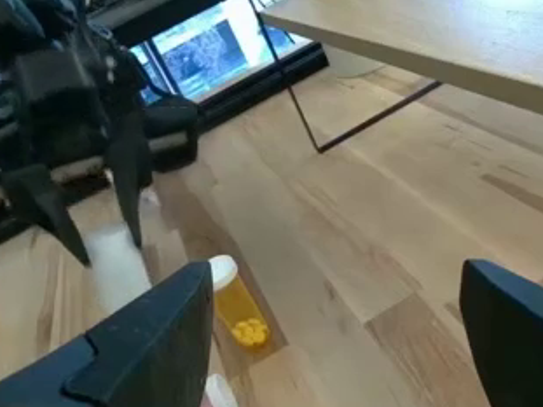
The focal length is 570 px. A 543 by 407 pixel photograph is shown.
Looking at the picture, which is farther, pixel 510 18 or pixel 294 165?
pixel 294 165

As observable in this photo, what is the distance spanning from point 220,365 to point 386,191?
0.188 metres

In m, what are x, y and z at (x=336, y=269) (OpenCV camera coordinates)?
(0.045, 0.046, 0.394)

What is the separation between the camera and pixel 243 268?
1.466 ft

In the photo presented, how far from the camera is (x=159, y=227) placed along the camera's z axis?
22.48 inches

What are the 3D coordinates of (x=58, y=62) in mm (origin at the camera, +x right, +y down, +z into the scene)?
(-138, -92, 368)

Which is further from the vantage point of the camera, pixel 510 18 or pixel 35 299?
pixel 35 299

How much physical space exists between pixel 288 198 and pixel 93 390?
0.449 meters

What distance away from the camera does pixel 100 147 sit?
385 millimetres

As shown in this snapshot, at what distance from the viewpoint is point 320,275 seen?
0.398m

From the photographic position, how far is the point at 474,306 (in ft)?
0.325

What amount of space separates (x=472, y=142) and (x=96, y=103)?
0.956ft

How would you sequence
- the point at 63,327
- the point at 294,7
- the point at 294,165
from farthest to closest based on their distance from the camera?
the point at 294,165, the point at 63,327, the point at 294,7

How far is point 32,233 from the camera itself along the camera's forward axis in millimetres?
718

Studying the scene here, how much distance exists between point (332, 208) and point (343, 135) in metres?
0.128

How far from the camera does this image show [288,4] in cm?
45.7

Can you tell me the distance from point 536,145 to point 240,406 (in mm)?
281

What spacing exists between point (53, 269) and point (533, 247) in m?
0.471

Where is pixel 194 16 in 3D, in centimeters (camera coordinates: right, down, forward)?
(-15.1, -37.0, 111.1)

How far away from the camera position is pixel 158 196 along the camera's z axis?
0.642 m

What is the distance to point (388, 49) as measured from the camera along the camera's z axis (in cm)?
27.5

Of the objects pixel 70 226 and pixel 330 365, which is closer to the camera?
pixel 330 365

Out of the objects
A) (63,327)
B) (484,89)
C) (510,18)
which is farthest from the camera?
(63,327)
